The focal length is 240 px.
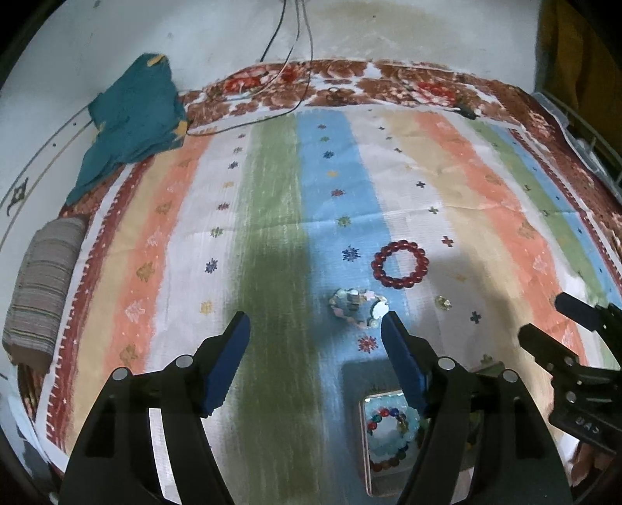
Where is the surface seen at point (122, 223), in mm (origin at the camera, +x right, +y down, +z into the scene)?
(-403, -69, 377)

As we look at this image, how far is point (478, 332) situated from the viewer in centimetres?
23.1

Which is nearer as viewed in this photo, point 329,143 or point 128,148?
point 329,143

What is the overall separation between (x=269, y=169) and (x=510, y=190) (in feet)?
1.632

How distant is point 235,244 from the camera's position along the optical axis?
32.4 centimetres

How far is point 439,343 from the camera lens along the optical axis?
0.765ft

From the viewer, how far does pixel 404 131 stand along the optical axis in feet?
1.574

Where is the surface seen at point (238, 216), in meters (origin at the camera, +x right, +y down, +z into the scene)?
(-0.118, -0.062, 0.355)

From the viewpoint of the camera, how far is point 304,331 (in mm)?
253

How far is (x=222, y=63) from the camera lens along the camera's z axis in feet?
2.072

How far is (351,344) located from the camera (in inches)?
9.60

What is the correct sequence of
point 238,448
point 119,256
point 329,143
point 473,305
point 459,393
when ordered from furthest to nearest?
point 329,143, point 119,256, point 473,305, point 238,448, point 459,393

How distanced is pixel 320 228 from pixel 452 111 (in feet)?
2.098

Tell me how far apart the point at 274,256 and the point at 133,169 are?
54.9 cm

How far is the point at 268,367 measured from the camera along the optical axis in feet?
0.751

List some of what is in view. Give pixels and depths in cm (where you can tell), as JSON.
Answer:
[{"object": "open metal tin", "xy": [364, 447]}, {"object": "pale shell bracelet", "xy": [375, 309]}, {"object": "multicolour bead bracelet", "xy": [379, 416]}, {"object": "red bead bracelet", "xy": [400, 244]}, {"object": "folded striped cloth", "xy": [43, 280]}, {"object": "teal cloth", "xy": [132, 128], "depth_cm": 48.9}]

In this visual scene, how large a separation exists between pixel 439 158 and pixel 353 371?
0.433 metres

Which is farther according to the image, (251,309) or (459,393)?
(251,309)
